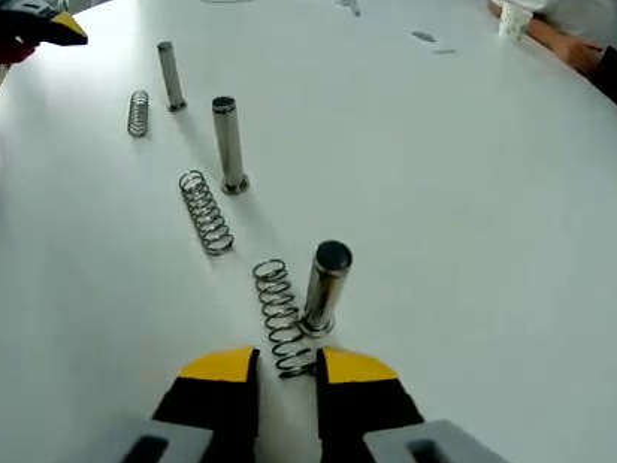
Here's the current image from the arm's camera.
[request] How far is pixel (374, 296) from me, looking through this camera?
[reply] 146 millimeters.
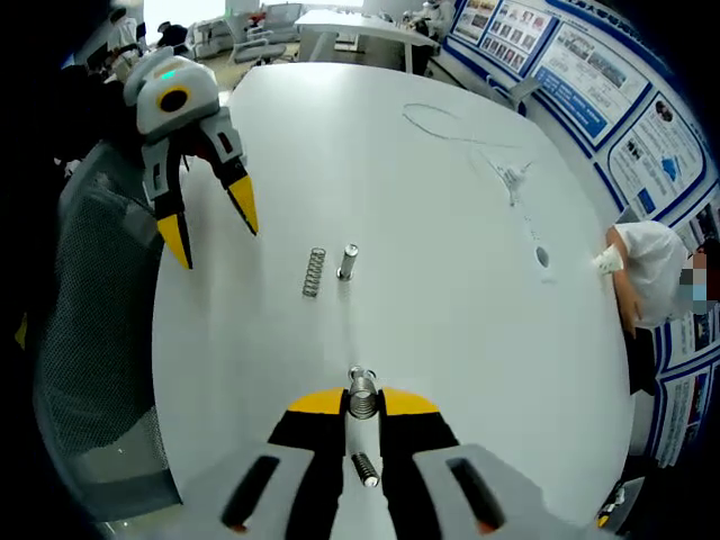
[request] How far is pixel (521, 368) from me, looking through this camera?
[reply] 257 millimeters.
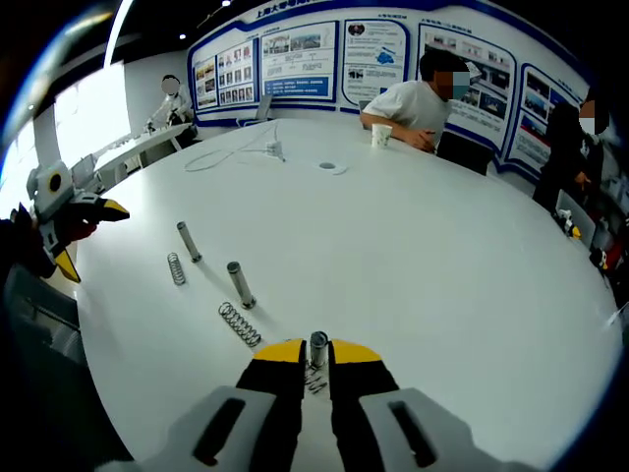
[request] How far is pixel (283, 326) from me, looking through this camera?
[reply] 183 millimeters.
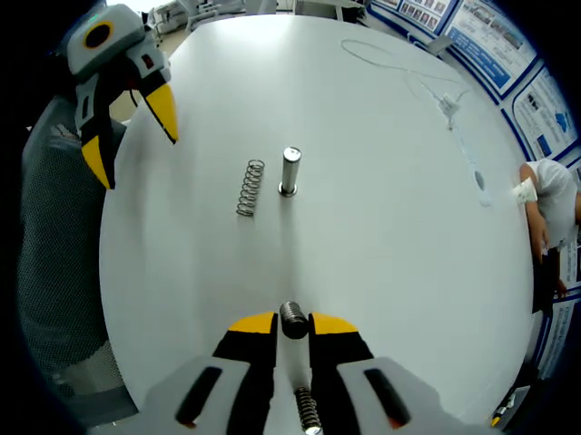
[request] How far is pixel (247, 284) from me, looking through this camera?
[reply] 152 millimeters.
